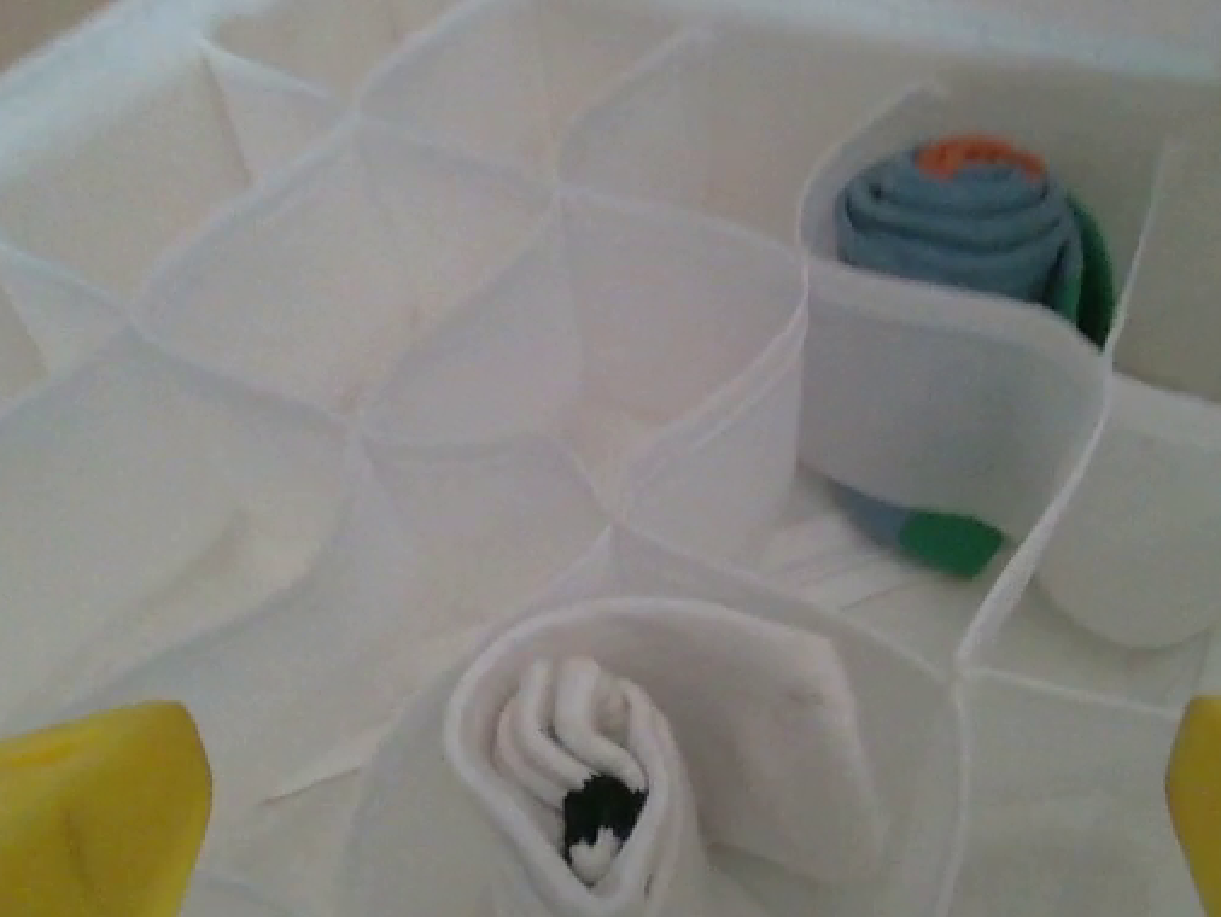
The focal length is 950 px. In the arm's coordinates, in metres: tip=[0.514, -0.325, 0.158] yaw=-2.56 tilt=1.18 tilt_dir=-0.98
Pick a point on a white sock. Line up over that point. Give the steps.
White sock: pixel (585, 775)
Where the gripper would land: (697, 895)
Error right in the picture ≈ -0.016 m
Error up in the picture ≈ 0.015 m
Picture right, in the arm's axes = (cos(yaw), sin(yaw)) = (cos(-2.56), sin(-2.56)) = (-0.836, -0.549)
Picture up, in the arm's axes = (-sin(yaw), cos(yaw)) = (0.549, -0.836)
Move = error right * picture right + error up * picture up = -0.016 * (-0.836, -0.549) + 0.015 * (0.549, -0.836) = (0.022, -0.004) m
Goal = tip + move = (0.514, -0.325) + (0.022, -0.004) = (0.536, -0.329) m
Distance to move = sqrt(0.022^2 + (-0.004)^2) = 0.022 m
Lined up already (within 0.02 m)? 0.022 >= 0.02, so no
